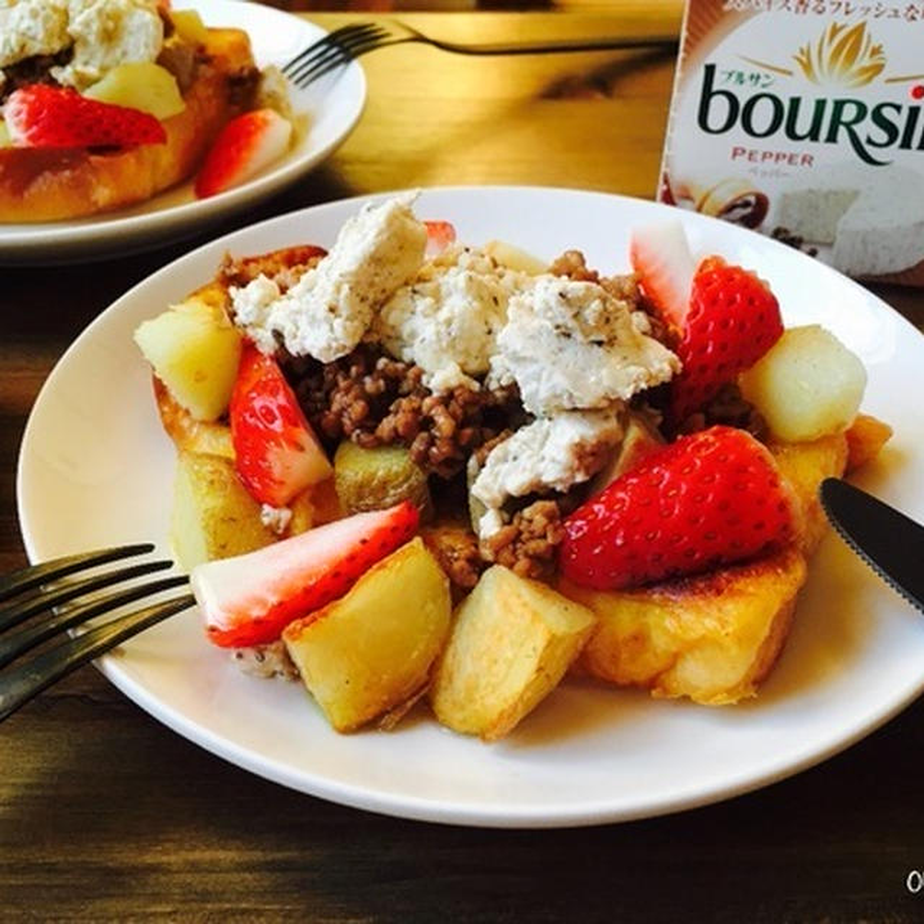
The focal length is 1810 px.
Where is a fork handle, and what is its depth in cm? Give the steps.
Location: (562, 46)
Opposite edges: (409, 41), (677, 41)
Apparent size = 677 - 409 = 268 px
True size ~ 11.2 cm
Distance = focal length * true size / apparent size = 1810 * 11.2 / 268 = 75.6 cm
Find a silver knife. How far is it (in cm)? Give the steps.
Location: (878, 536)
Opposite edges: (826, 478), (923, 611)
Apparent size = sqrt((923 - 826)**2 + (611 - 478)**2) = 165 px
True size ~ 3.7 cm
Distance = focal length * true size / apparent size = 1810 * 3.7 / 165 = 40.6 cm
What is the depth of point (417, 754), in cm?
38.8
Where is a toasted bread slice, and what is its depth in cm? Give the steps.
Location: (718, 602)
Opposite edges: (617, 683), (885, 438)
Apparent size = sqrt((885 - 617)**2 + (683 - 438)**2) = 363 px
True size ~ 8.1 cm
Distance = focal length * true size / apparent size = 1810 * 8.1 / 363 = 40.4 cm
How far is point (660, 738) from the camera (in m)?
0.39
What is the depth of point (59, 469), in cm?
45.3
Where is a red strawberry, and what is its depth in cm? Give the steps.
Location: (680, 513)
Opposite edges: (559, 559), (778, 475)
Apparent size = sqrt((778 - 559)**2 + (559 - 475)**2) = 235 px
True size ~ 5.2 cm
Distance = focal length * true size / apparent size = 1810 * 5.2 / 235 = 40.1 cm
